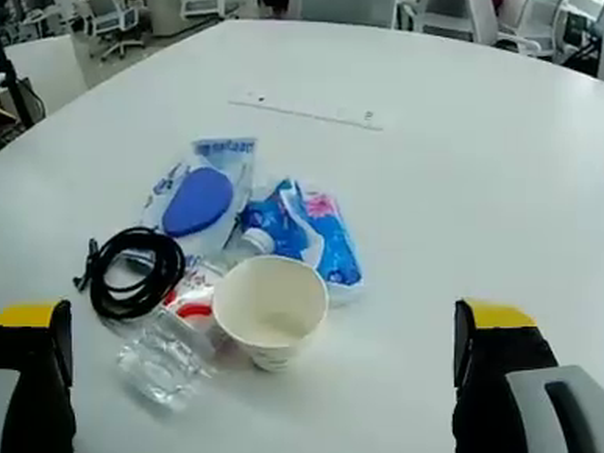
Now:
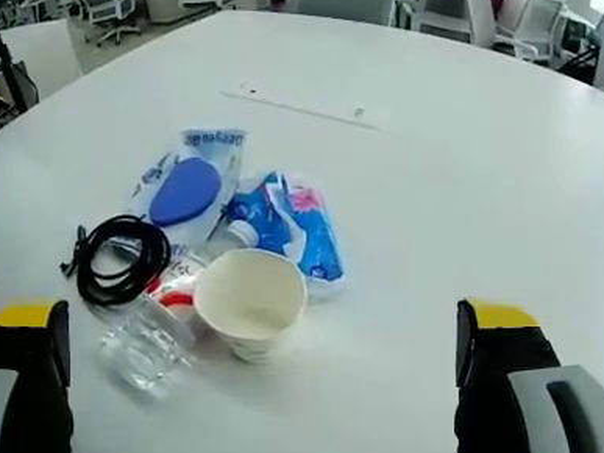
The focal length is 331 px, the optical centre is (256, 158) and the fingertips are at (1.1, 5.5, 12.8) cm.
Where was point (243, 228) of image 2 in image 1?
[259, 236]
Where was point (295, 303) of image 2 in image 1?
[317, 309]
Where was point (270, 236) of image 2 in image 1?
[287, 243]
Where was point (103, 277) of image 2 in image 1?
[117, 290]
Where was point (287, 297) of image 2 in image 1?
[308, 303]
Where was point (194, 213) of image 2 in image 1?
[207, 222]
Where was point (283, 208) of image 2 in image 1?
[298, 214]
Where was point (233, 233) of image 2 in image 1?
[248, 241]
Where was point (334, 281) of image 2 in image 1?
[353, 286]
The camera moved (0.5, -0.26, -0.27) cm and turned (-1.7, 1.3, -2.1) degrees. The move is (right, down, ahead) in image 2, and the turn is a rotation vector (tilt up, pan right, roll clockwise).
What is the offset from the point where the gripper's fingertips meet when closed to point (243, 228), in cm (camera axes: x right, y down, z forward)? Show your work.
In image 1: (259, 236)
Lens distortion: small
Corrected for the turn = (259, 236) rotated by (1.7, -1.3, 2.1) degrees = (249, 226)
Parallax in x = 249 - 243 = 6 px, too small to triangulate
Depth by eye ≈ 30.1 cm
Right of the camera ≈ -1.2 cm
Down from the camera ≈ 6.6 cm
Offset = (right, down, depth) - fingertips = (-1.2, 6.6, 30.1) - (1.1, 5.5, 12.8) = (-2.3, 1.1, 17.3) cm
Between the fingers? no
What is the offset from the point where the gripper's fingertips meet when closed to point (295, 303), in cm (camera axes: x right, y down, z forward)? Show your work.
In image 1: (317, 309)
Lens distortion: too large to triangulate
Depth by eye ≈ 22.5 cm
Right of the camera ≈ 2.9 cm
Down from the camera ≈ 10.7 cm
Offset = (right, down, depth) - fingertips = (2.9, 10.7, 22.5) - (1.1, 5.5, 12.8) = (1.8, 5.2, 9.7) cm
Between the fingers? no
